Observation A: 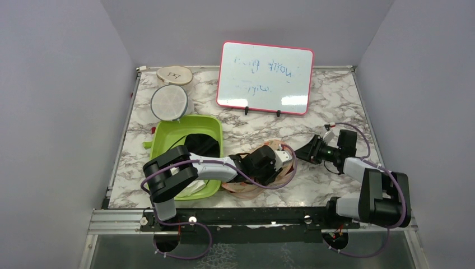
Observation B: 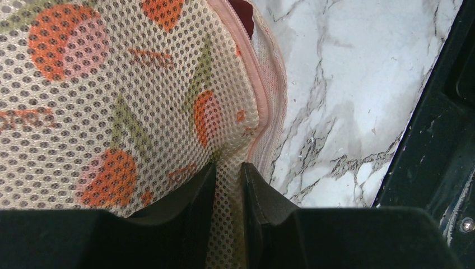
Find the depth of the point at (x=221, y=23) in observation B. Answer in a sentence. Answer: That's 4.2 inches.
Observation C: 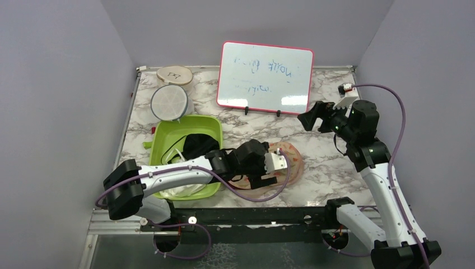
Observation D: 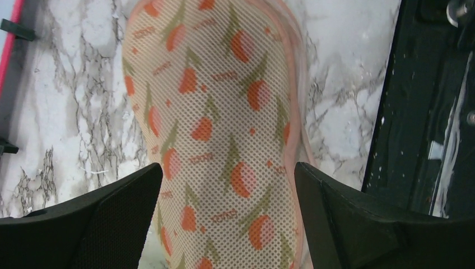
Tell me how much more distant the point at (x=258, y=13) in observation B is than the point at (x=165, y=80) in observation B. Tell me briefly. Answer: 1.6 inches behind.
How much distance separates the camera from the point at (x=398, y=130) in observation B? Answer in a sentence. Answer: It's roughly 6.9 inches from the lens.
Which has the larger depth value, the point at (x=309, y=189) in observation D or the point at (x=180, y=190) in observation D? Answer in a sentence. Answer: The farther one is the point at (x=180, y=190) in observation D.
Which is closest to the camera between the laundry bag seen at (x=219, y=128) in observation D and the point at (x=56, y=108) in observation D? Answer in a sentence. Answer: The laundry bag seen at (x=219, y=128) in observation D sits closer.
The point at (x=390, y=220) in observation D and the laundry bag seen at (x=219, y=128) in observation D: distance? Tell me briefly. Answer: Close to 6.3 inches.
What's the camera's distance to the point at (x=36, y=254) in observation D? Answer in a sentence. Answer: The depth is 2.2 inches.
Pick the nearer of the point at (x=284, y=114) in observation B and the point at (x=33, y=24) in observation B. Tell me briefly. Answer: Closer: the point at (x=33, y=24) in observation B
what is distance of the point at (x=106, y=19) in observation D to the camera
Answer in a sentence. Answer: The camera is 11.5 inches from the point at (x=106, y=19) in observation D.
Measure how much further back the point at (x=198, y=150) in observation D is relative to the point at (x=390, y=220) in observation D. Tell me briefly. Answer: Approximately 5.8 inches.
